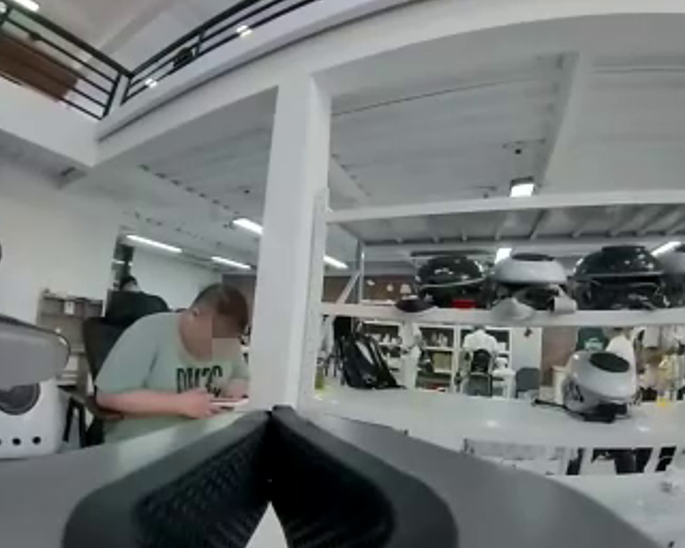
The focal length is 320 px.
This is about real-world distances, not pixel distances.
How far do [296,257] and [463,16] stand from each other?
133.6 centimetres

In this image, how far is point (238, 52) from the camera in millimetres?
1623

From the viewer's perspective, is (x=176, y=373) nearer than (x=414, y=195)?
Yes

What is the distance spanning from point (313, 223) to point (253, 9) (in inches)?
85.99

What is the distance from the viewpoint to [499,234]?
1598 mm

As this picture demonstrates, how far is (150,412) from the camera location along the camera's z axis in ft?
2.886

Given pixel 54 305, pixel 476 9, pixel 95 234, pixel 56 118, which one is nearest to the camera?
pixel 476 9

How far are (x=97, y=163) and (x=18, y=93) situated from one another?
1.010m

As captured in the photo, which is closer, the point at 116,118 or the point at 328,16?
the point at 328,16

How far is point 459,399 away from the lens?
158.9cm

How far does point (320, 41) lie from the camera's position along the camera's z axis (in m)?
1.496

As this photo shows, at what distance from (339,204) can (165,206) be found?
97.08 inches

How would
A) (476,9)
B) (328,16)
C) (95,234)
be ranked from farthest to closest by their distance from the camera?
(95,234) > (328,16) > (476,9)

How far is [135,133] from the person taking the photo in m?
2.126

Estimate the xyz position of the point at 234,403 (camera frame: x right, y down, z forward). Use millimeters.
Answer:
(-370, 469, 1075)

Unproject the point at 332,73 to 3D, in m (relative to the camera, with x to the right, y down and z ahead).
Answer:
(-0.016, -1.017, 1.491)

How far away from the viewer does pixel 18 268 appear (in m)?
2.608

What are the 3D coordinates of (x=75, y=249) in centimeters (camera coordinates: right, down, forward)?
(-337.2, -27.5, 325.8)

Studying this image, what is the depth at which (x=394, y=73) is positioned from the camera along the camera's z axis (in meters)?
1.490

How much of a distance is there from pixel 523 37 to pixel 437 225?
0.945 meters

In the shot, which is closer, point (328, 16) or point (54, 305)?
point (328, 16)

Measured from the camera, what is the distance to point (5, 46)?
1.542m

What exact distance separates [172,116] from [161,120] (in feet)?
0.448
